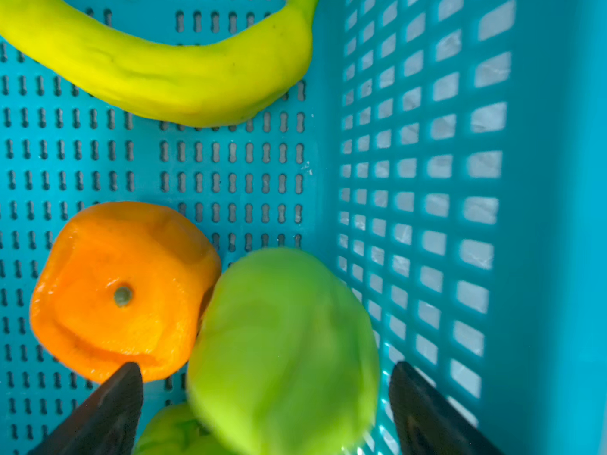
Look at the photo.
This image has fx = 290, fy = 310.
Say someone nudges the banana located at column 193, row 85 straight away from the middle of the picture. Would it slide right or left?
Left.

If someone accidentally deleted half the image and the banana located at column 193, row 85 vanished, which half went, left or right?
Left.

Sweeping the gripper from the image's right edge toward its left edge, which object does it meet first, the orange fruit located at column 129, row 275 or the green fruit located at column 284, row 354?
The green fruit.

In top-left-origin pixel coordinates, is the y of the banana located at column 193, row 85 minus the y of the green fruit located at column 284, row 354 negative or positive?
Negative.

Discarding the one that sits lower in the picture, which of the green fruit located at column 284, row 354 or the orange fruit located at column 129, row 275 is kept?
The orange fruit.

